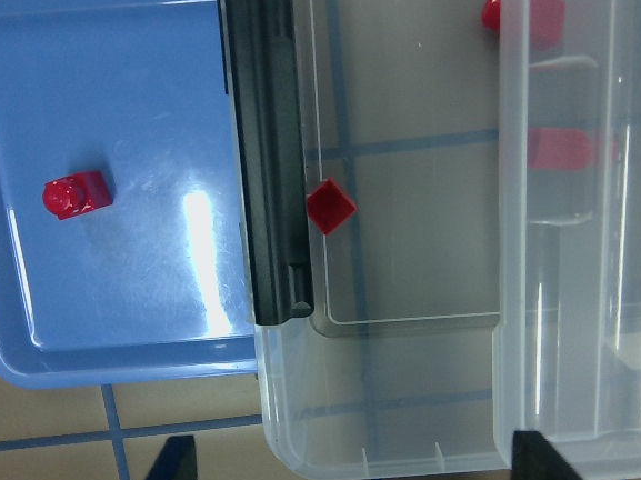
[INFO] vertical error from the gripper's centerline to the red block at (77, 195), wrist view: up by 7.9cm
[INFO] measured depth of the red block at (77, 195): 39.1cm
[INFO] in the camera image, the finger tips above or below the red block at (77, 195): below
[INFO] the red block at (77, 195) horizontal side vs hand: left
